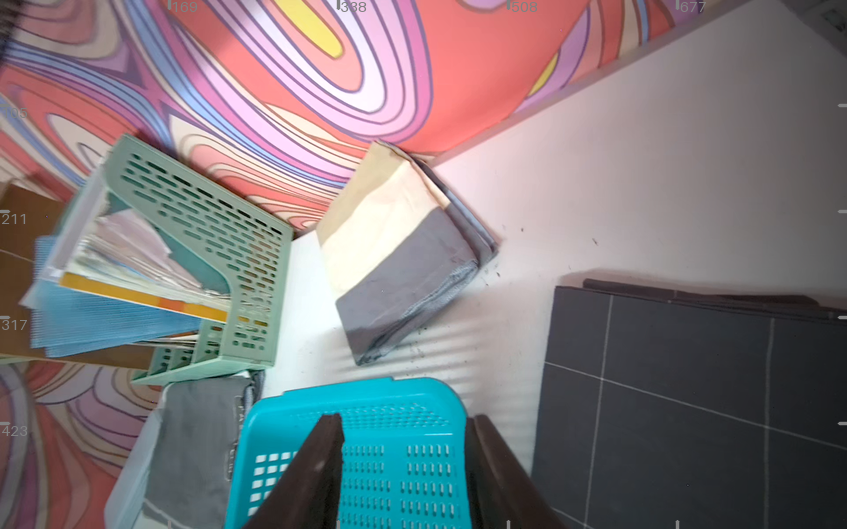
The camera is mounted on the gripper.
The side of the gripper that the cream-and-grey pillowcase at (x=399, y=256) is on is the left.
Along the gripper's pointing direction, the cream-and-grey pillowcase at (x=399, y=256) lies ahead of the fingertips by 0.30 metres.
